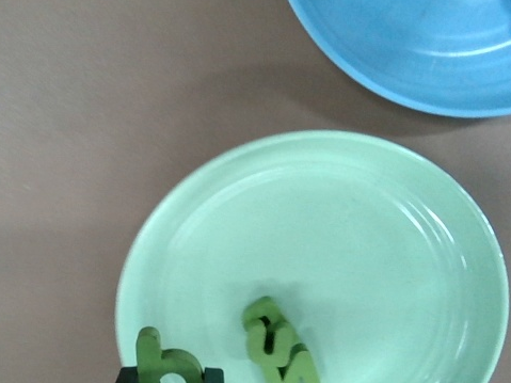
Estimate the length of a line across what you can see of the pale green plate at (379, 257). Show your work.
Real size: about 19.1 cm
Edges: (158, 206), (494, 364)
Size in pixels = sqrt((494 - 158)^2 + (364 - 206)^2) = 371 px
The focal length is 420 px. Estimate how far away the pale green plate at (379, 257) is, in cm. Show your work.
Distance from the camera = focal length * real size / size in pixels = 420 * 19.1 / 371 = 21.6 cm
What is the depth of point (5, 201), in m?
0.229
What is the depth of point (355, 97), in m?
0.207
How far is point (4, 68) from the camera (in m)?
0.211
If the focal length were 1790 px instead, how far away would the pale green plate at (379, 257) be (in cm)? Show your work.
Distance from the camera = focal length * real size / size in pixels = 1790 * 19.1 / 371 = 92.2 cm
